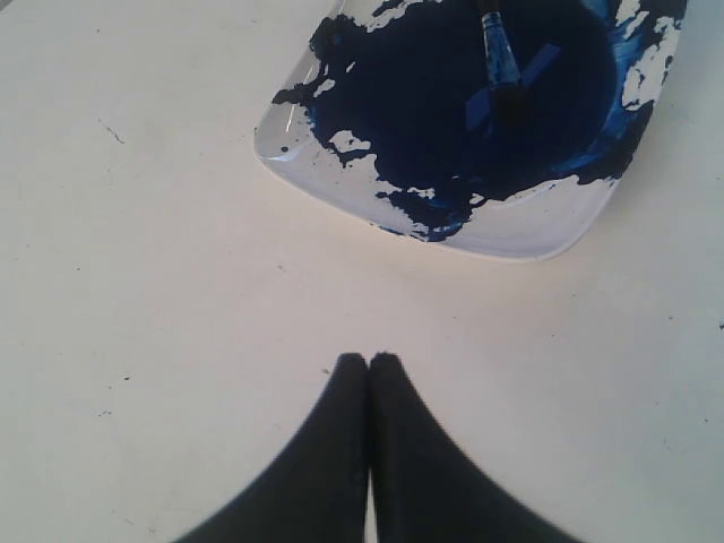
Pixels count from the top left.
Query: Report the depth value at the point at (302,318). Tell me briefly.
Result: 34.0 cm from the camera.
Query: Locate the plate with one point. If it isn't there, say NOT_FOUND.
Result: (520,236)
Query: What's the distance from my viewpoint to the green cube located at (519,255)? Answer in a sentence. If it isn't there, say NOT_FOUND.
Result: NOT_FOUND
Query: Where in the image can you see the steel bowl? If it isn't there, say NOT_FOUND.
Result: NOT_FOUND
